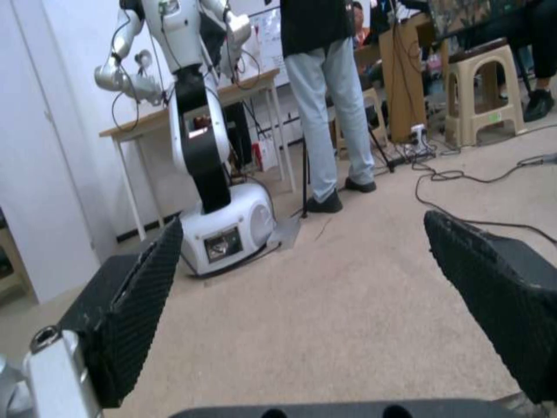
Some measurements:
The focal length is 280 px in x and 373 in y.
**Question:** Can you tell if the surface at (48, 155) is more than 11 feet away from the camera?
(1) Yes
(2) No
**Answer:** (2) No

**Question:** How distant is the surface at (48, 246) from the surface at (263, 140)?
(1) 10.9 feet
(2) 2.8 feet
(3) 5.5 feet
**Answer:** (3) 5.5 feet

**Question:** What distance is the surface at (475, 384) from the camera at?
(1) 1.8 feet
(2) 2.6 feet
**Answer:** (1) 1.8 feet

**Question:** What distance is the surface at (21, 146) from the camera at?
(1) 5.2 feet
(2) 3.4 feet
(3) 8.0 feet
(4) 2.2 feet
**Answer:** (1) 5.2 feet

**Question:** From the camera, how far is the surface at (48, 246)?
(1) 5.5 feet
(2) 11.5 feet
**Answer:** (1) 5.5 feet

